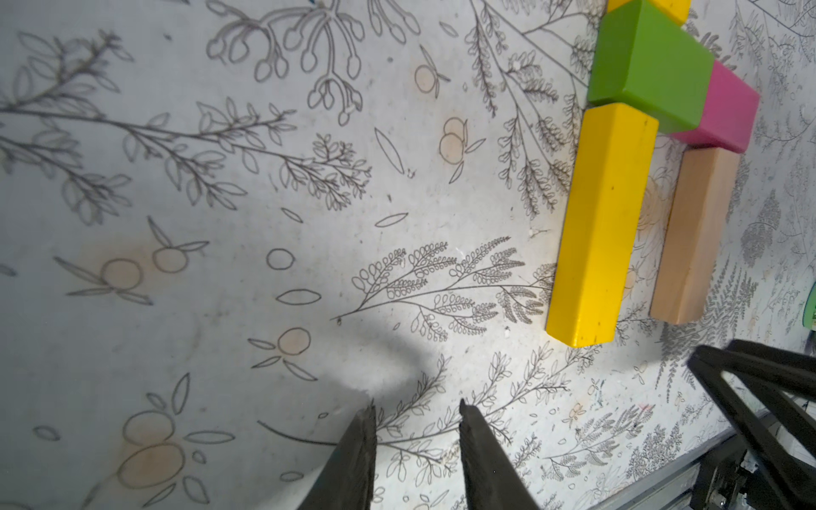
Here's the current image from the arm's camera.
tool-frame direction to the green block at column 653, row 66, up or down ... up
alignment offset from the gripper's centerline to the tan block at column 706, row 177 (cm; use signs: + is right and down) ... (15.3, -5.5)
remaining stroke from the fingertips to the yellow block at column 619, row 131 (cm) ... 5.3
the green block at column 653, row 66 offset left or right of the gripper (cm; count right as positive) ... 9.1
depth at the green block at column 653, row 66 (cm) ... 10.7
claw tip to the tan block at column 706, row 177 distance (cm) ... 18.4
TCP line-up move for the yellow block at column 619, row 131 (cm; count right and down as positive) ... (7.8, -7.8)
